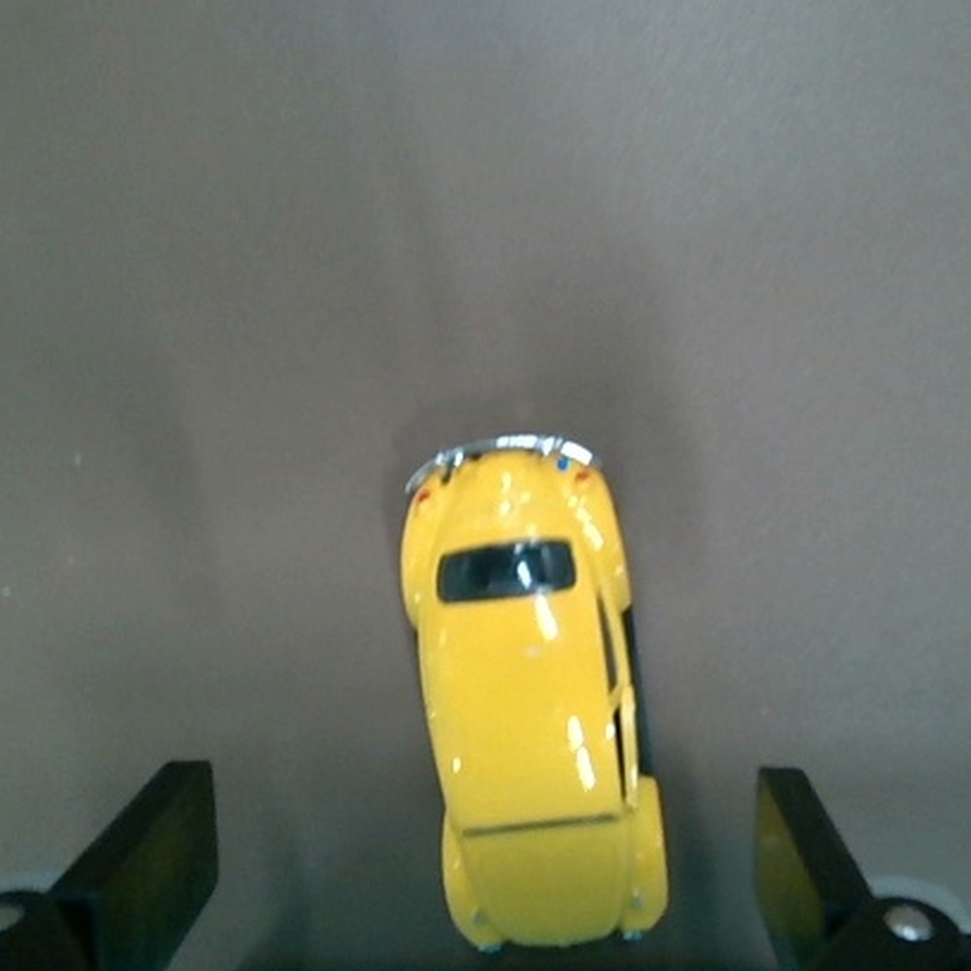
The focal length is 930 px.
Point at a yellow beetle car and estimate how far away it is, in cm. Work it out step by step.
Position in the image: (514, 566)
Edges: (495, 440), (566, 943)
Size in the image = sqrt((566 - 495)^2 + (943 - 440)^2) = 508 px
Real size ≈ 10.5 cm
Distance from the camera = focal length * real size / size in the image = 930 * 10.5 / 508 = 19.2 cm
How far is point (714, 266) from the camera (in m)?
0.20
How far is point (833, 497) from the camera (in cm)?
20.2
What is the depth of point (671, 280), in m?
0.20
